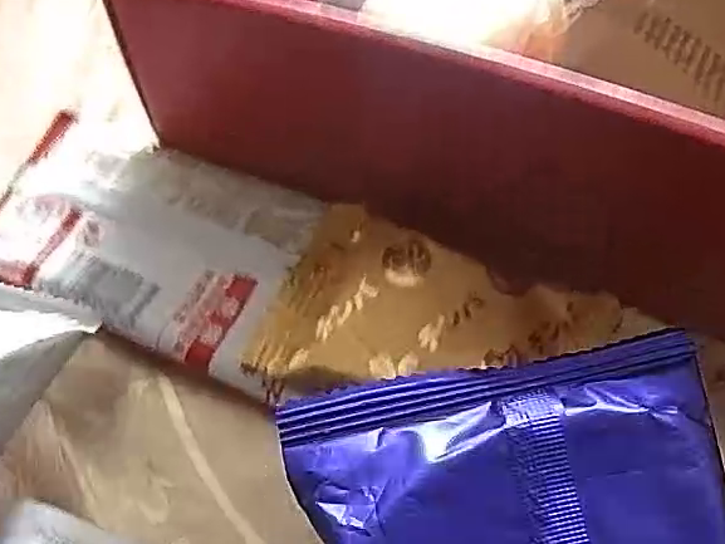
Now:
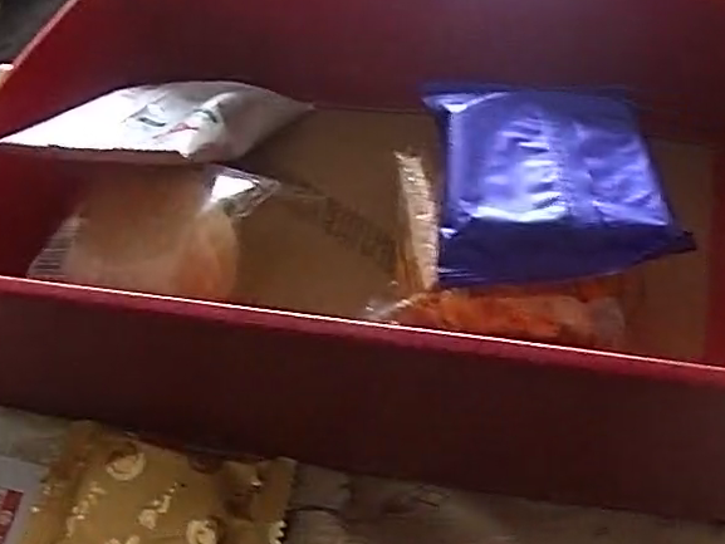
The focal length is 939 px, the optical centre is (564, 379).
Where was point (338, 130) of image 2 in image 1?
out of view
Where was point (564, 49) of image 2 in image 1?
out of view
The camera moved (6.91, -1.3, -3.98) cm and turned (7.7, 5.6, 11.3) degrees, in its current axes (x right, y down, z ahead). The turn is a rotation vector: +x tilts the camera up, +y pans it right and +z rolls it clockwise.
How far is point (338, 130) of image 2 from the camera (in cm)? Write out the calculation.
Same point in image 1: out of view, so can't triangulate
Depth ~ 36.5 cm
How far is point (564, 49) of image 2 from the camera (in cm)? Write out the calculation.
Same point in image 1: out of view, so can't triangulate
Depth ~ 34.2 cm
